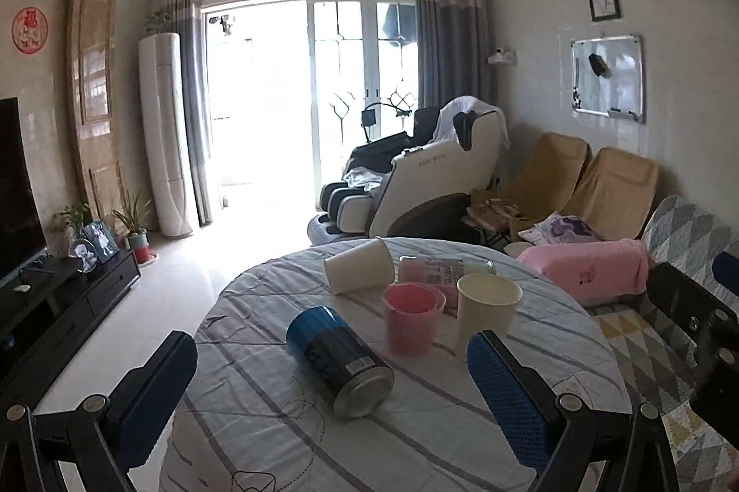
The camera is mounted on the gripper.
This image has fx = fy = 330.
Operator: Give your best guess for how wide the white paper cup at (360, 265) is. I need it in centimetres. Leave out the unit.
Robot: 6.3
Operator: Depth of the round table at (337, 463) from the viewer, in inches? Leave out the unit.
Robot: 8.8
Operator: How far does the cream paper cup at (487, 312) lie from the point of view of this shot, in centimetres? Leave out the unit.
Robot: 28.4
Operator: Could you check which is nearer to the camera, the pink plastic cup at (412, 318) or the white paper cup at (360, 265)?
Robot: pink plastic cup
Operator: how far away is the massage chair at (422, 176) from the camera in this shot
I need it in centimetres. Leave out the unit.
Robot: 178.7
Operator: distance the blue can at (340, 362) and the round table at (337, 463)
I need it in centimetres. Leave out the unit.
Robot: 9.0
